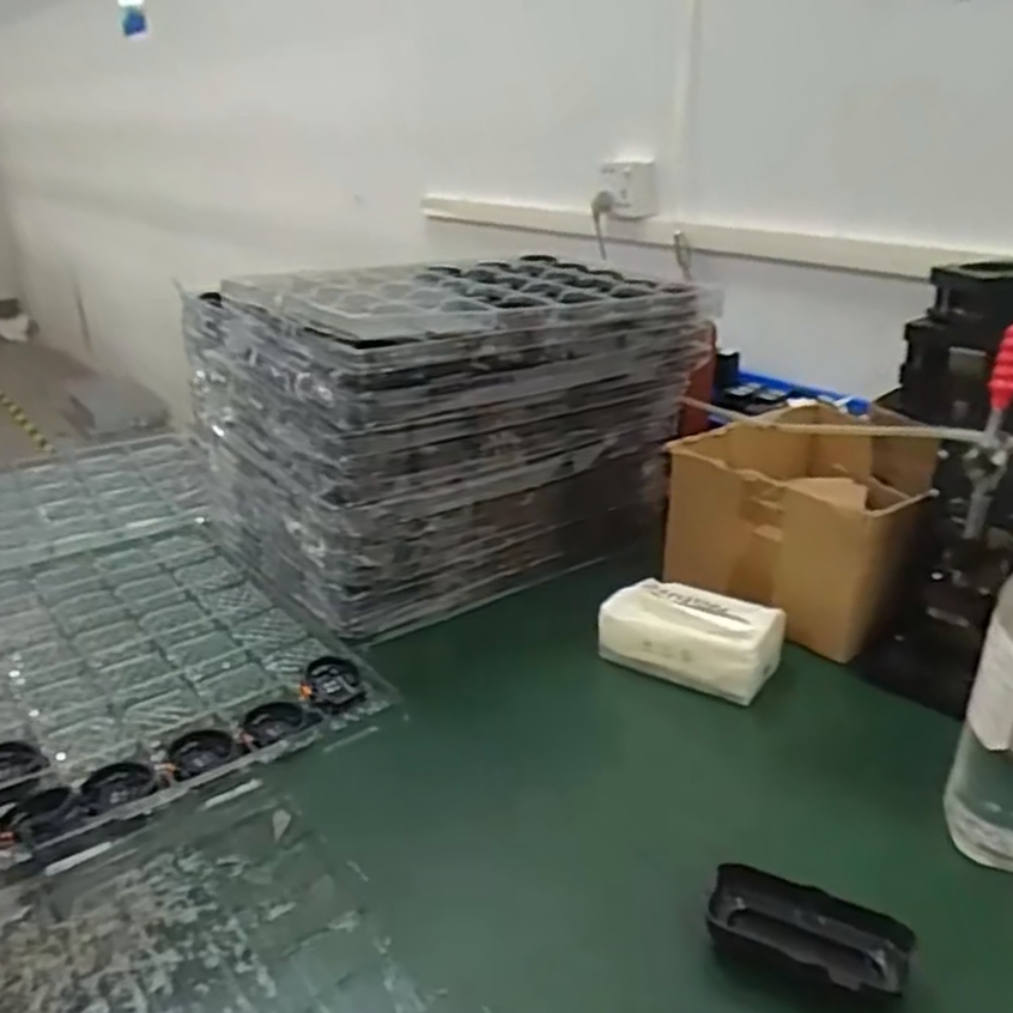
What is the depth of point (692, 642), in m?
0.734
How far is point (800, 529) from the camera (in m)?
0.828
